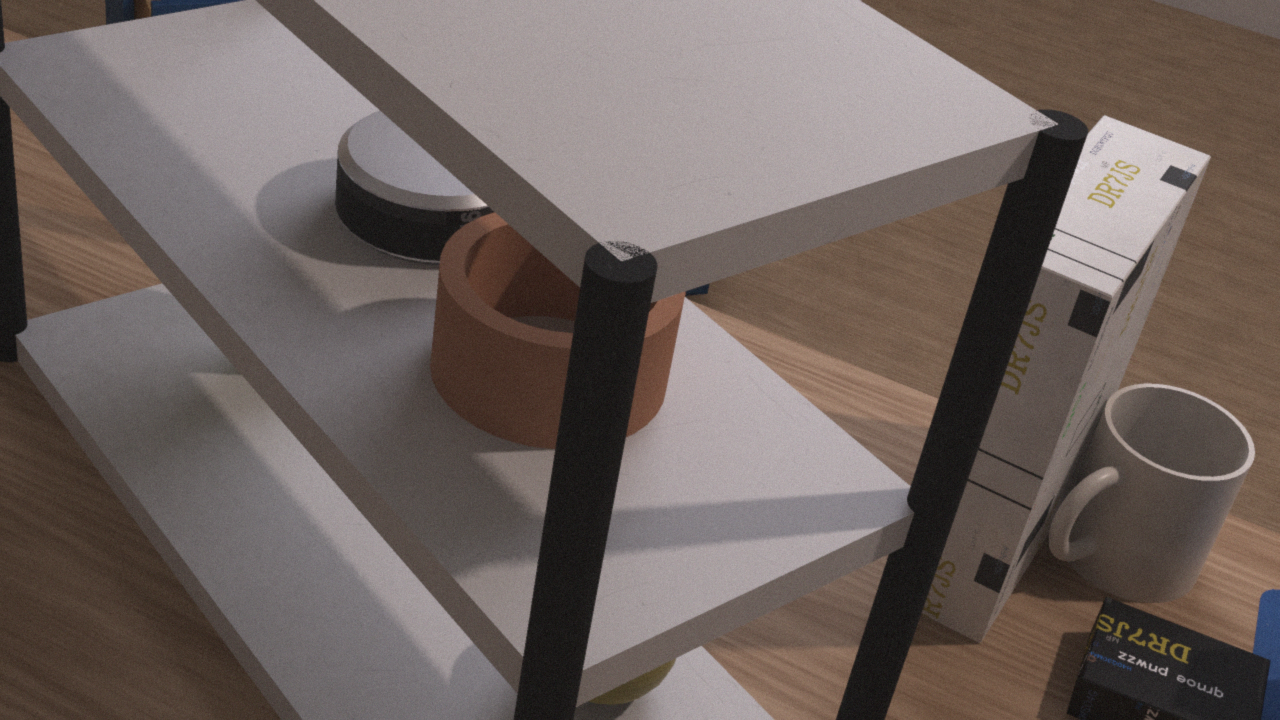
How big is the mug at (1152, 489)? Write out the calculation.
True size ≈ 11.6 cm
Endpoints: (1105, 590), (1197, 394)
Size in pixels = sqrt((1197 - 1105)^2 + (590 - 394)^2) = 217 px
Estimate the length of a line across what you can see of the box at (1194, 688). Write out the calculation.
True size ≈ 8.6 cm
Endpoints: (1084, 655), (1262, 708)
Size in pixels = sqrt((1262 - 1084)^2 + (708 - 655)^2) = 186 px
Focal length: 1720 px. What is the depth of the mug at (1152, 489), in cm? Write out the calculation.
Depth = focal length * true size / size in pixels = 1720 * 11.6 / 217 = 91.9 cm
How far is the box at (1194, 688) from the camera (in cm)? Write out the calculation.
Depth = focal length * true size / size in pixels = 1720 * 8.6 / 186 = 79.5 cm
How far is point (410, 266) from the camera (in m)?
0.73
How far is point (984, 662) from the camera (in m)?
0.86
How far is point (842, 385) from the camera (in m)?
1.02
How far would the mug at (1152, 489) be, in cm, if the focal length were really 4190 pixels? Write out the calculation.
Depth = focal length * true size / size in pixels = 4190 * 11.6 / 217 = 224.0 cm
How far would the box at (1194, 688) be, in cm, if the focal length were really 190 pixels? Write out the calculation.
Depth = focal length * true size / size in pixels = 190 * 8.6 / 186 = 8.8 cm
